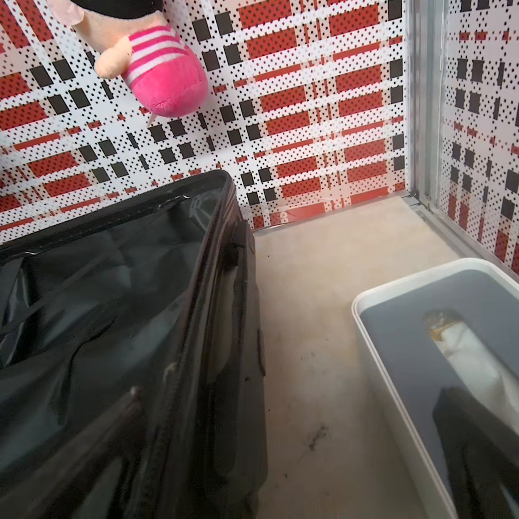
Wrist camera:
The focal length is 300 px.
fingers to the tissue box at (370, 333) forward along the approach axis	12.9 centimeters
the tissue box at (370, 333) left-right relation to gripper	Right
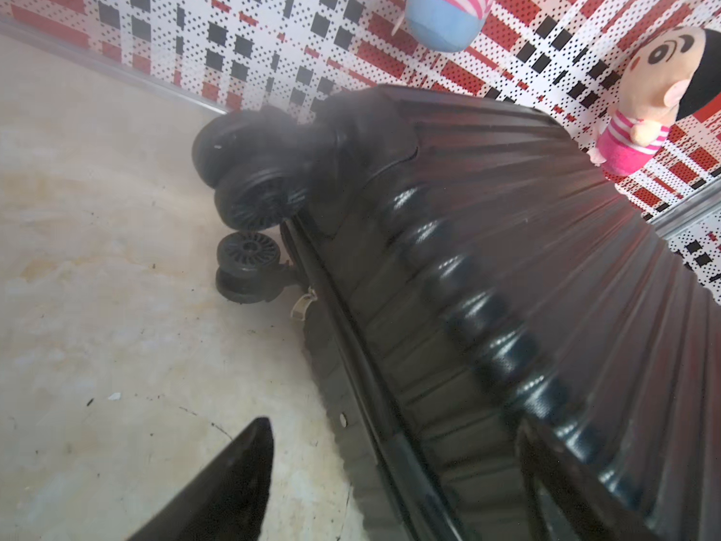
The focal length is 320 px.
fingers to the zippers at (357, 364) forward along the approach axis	8.0 centimeters
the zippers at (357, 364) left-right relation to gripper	Left
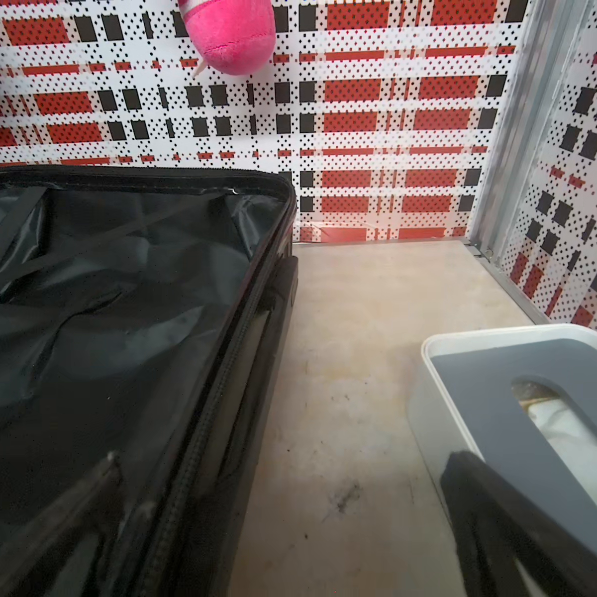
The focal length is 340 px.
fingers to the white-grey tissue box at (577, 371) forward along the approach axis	11.5 centimeters
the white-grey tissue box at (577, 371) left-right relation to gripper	Right
